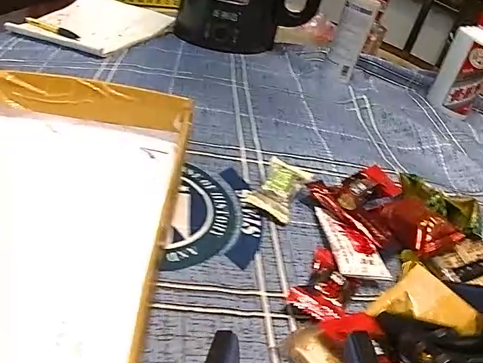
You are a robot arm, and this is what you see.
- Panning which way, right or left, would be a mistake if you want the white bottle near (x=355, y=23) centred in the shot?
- Left
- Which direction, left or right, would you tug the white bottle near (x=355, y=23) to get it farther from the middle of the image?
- Right
